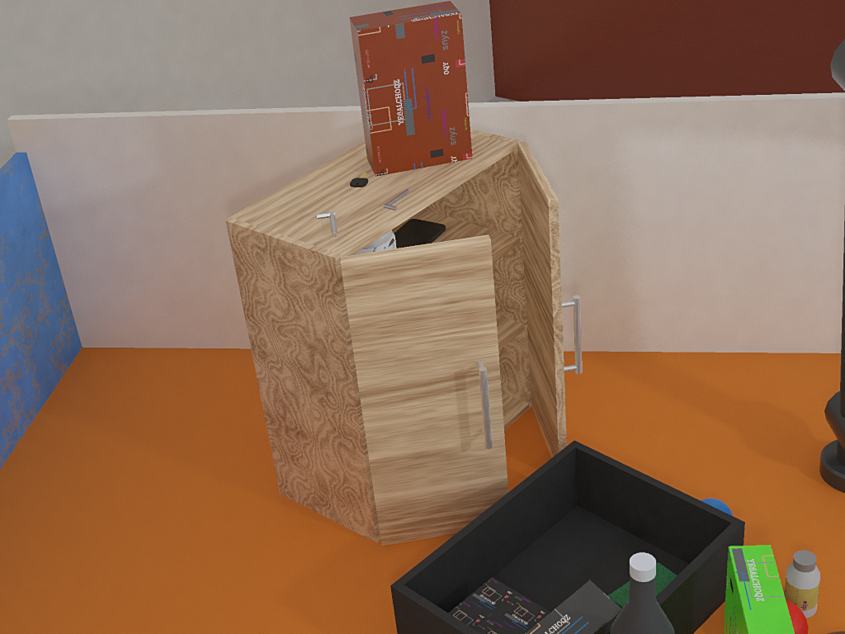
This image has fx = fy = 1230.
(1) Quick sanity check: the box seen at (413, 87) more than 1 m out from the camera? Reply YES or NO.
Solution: YES.
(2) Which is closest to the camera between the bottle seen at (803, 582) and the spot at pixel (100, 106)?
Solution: The bottle seen at (803, 582).
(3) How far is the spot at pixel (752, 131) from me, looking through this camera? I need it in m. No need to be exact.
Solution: I'd estimate 2.0 m.
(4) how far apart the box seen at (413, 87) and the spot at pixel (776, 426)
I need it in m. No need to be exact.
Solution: ~0.8 m
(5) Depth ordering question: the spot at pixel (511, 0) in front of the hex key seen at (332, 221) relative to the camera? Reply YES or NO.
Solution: NO.
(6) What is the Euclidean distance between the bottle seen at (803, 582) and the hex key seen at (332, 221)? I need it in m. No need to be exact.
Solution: roughly 0.8 m
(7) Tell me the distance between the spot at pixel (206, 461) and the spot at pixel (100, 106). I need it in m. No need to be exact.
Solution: Roughly 1.9 m.
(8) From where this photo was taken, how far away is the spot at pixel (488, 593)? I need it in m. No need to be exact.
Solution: Close to 1.7 m.
